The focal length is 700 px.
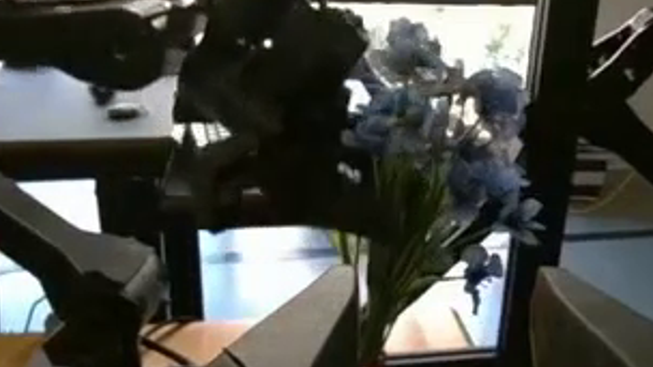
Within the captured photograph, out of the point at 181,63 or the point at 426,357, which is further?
the point at 426,357

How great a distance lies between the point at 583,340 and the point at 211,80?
0.385 metres

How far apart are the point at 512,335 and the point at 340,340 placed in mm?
564

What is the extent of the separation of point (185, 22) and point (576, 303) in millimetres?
400

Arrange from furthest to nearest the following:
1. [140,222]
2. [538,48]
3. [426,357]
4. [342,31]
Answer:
[140,222] → [426,357] → [538,48] → [342,31]

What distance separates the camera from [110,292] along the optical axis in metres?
0.529

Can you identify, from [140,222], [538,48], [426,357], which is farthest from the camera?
[140,222]

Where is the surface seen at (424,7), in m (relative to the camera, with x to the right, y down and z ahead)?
(0.487, -0.871, 3.410)

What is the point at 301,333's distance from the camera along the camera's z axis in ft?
0.264

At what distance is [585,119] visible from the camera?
55.8cm

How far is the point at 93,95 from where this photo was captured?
104.3 cm

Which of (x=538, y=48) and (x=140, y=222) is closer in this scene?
(x=538, y=48)

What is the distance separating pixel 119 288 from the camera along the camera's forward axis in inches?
20.97

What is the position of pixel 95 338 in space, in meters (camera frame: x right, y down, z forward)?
(-0.173, 0.117, 0.542)

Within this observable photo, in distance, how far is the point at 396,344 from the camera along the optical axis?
2.303ft

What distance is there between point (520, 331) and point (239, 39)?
0.356 meters

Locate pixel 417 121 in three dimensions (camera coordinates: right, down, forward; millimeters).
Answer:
(55, -37, 413)

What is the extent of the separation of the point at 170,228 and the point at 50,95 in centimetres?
27.6

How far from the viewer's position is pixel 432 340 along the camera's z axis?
709mm

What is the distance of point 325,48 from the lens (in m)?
0.412

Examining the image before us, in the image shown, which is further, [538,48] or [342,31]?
[538,48]

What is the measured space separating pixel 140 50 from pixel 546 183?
12.44 inches

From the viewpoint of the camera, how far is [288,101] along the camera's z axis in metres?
0.421
